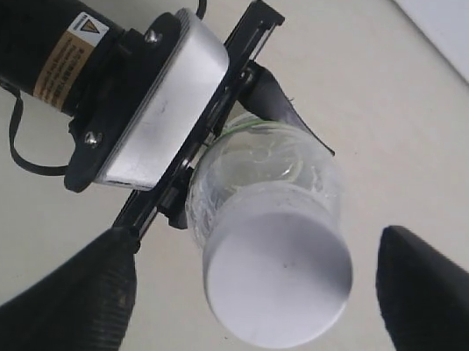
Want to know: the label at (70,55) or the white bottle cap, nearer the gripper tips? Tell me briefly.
It's the white bottle cap.
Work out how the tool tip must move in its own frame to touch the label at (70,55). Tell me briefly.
Shift 0.088 m left, 0.038 m up and 0.109 m forward.
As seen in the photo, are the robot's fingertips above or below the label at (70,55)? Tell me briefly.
The robot's fingertips appear below the label at (70,55) in the photo.
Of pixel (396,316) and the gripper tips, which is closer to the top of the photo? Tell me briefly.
The gripper tips are nearer the top of the photo than pixel (396,316).
